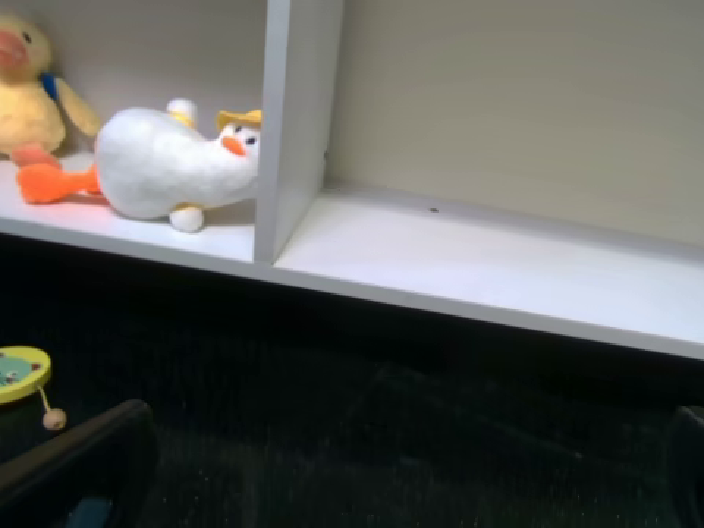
- nearest fingertip candidate the small green rattle drum at pixel 3,374 vs the yellow plush duck at pixel 13,93: The small green rattle drum
- the white plush duck at pixel 167,173 sideways distance from gripper: 14.7 centimetres to the left
- the white plush duck at pixel 167,173 offset from the gripper tips along pointing direction: 23.0 centimetres
